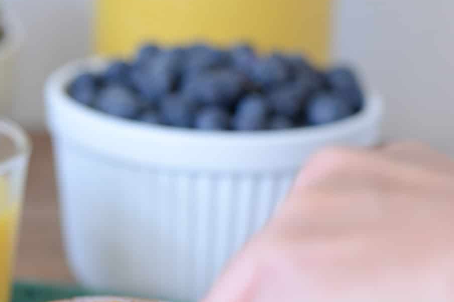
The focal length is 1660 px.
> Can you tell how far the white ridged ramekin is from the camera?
approximately 0.542 m
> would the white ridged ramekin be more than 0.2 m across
no
